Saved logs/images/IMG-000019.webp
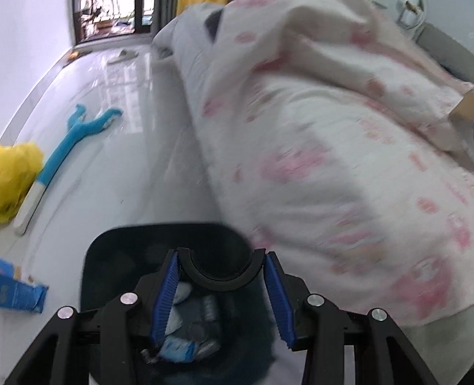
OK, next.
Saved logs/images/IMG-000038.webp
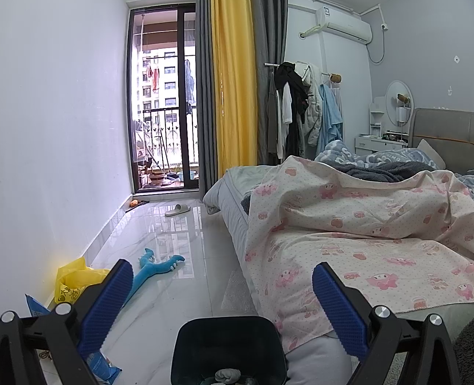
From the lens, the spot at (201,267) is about 1147 millimetres away.
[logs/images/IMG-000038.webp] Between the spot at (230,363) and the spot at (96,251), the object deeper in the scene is the spot at (96,251).
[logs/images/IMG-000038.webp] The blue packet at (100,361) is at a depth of 429 millimetres.
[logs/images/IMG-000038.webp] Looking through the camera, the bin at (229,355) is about 507 millimetres away.
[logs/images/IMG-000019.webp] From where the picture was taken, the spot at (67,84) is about 989 millimetres away.
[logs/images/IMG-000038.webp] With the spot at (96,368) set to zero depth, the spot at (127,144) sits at 1794 millimetres.
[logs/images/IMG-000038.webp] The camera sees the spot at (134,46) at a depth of 2046 millimetres.
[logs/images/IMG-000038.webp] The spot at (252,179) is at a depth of 1143 millimetres.
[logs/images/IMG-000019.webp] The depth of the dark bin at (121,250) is 279 millimetres.
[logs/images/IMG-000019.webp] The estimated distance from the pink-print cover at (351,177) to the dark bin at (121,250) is 296 millimetres.
